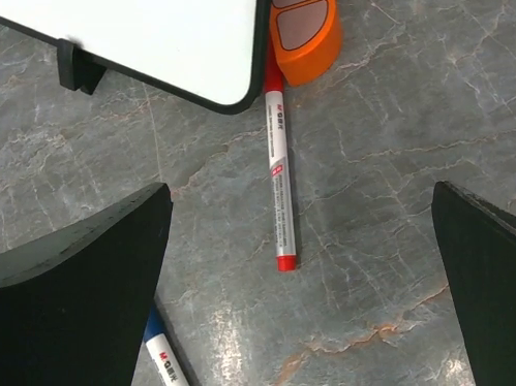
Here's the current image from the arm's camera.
What's the along-axis gap between the gripper tips and the orange puck at <304, 22>?

For the fingertips to be even with the orange puck at <304, 22>, the arm must advance 4.6 in.

sideways move needed to align with the red marker at <279, 169>?

Compared with the fingertips, the red marker at <279, 169> sits off to the side by 0.5 in left.

Tell me how much farther the gripper must advance to line up with the red marker at <279, 169>.

The remaining forward travel before the fingers are even with the red marker at <279, 169> is 2.3 in.

